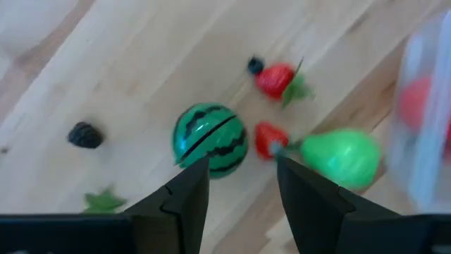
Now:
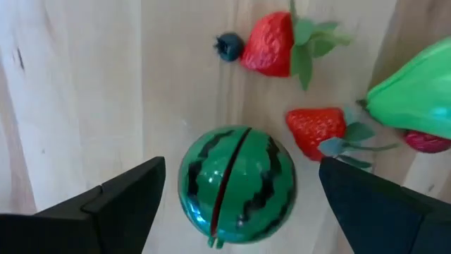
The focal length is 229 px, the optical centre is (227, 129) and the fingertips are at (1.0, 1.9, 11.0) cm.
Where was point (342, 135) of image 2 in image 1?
[284, 145]
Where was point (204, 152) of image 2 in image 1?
[209, 110]
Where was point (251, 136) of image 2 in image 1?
[235, 120]
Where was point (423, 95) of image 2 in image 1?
[329, 148]
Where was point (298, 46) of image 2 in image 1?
[291, 86]
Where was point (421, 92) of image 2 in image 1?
[329, 146]
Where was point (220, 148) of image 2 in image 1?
[217, 114]
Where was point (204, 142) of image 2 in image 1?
[209, 105]
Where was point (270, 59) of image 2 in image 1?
[274, 84]
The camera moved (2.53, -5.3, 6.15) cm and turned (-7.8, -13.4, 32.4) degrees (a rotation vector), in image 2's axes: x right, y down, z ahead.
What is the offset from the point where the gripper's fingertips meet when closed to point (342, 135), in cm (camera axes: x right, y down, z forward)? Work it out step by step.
Same point in image 1: (284, 145)
Lens distortion: small
Corrected for the turn = (284, 145) rotated by (7.8, 13.4, -32.4) degrees = (334, 63)
Parallax in y = 63 − 135 = -72 px
Pixels from centre = 63 − 129 = -66 px
Depth = (focal length × move down − pixels from centre × move ahead) ÷ parallax = (229 × (-5.3) − (-66) × 6.15) ÷ (-72) = (-1213.7 − (-405.9)) ÷ (-72) = -807.8 ÷ (-72) = 11.2 cm
Right of the camera = (x − centre x) × depth ÷ focal length = (342 − 227) × 11.2 ÷ 229 = 5.6 cm
Down from the camera = (y − centre y) × depth ÷ focal length = (135 − 129) × 11.2 ÷ 229 = 0.3 cm
Offset = (right, down, depth) − fingertips = (5.6, 0.3, 11.2) − (1.0, 1.9, 11.0) = (4.6, -1.6, 0.2) cm
Between the fingers? maybe
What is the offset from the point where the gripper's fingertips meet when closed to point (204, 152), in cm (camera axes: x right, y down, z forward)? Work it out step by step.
Same point in image 1: (209, 110)
Lens distortion: small
Corrected for the turn = (209, 110) rotated by (7.8, 13.4, -32.4) degrees = (244, 77)
Parallax in y = 77 − 152 = -75 px
Pixels from centre = 77 − 129 = -52 px
Depth = (focal length × move down − pixels from centre × move ahead) ÷ parallax = (229 × (-5.3) − (-52) × 6.15) ÷ (-75) = (-1213.7 − (-319.8)) ÷ (-75) = -893.9 ÷ (-75) = 11.9 cm
Right of the camera = (x − centre x) × depth ÷ focal length = (204 − 227) × 11.9 ÷ 229 = -1.2 cm
Down from the camera = (y − centre y) × depth ÷ focal length = (152 − 129) × 11.9 ÷ 229 = 1.2 cm
Offset = (right, down, depth) − fingertips = (-1.2, 1.2, 11.9) − (1.0, 1.9, 11.0) = (-2.2, -0.7, 0.9) cm
Between the fingers? maybe
